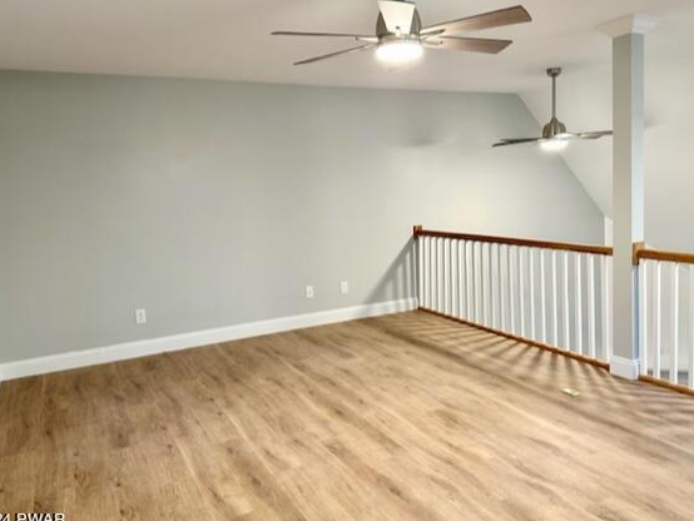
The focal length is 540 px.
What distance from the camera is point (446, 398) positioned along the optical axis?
3513mm

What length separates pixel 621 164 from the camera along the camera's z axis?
3684 mm

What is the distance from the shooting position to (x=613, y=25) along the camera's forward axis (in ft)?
11.6

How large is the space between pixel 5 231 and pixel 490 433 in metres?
3.82

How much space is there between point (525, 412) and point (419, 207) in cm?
312

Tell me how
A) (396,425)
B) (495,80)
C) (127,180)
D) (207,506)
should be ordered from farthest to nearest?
(495,80) → (127,180) → (396,425) → (207,506)

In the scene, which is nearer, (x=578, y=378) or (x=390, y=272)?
(x=578, y=378)

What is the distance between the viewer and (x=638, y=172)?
12.0ft

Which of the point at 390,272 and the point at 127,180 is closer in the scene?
the point at 127,180

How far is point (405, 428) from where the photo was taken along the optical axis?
10.2ft

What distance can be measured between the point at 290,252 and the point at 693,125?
396cm

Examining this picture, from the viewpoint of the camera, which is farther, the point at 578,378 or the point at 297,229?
the point at 297,229

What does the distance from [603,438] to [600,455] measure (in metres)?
0.19

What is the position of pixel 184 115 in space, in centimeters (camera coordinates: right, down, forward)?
(-142, -127, 474)

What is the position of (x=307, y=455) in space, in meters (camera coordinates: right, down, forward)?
(-0.21, 1.02, 2.87)

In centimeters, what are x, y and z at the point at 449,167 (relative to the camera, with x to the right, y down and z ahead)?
(117, -107, 612)

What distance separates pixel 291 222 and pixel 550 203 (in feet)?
11.6

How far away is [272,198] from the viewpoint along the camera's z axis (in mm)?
5171

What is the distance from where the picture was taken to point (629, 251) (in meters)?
3.69

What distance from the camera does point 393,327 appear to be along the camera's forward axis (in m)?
5.30

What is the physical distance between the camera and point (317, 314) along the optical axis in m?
5.47

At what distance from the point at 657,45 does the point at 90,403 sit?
4.99 metres

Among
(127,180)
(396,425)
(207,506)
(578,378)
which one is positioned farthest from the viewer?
(127,180)
